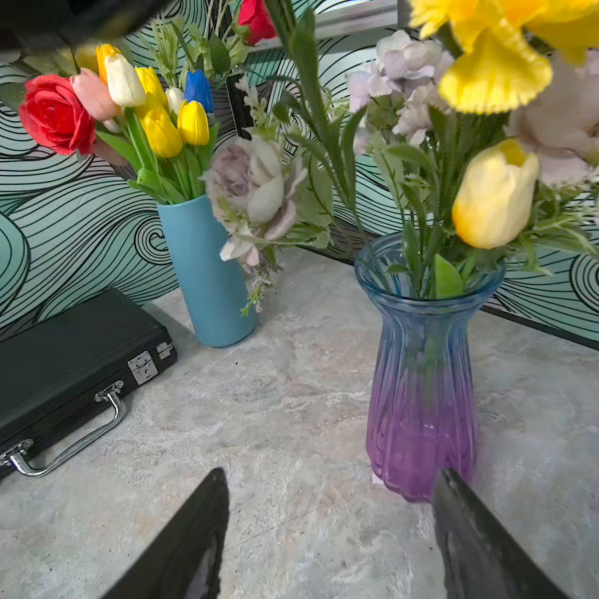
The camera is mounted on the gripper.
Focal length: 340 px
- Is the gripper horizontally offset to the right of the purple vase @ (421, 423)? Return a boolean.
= false
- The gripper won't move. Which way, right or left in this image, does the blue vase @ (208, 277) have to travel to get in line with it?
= right
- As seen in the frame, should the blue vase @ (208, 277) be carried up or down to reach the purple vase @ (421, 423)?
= down
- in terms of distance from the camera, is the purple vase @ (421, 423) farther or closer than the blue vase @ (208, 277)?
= closer
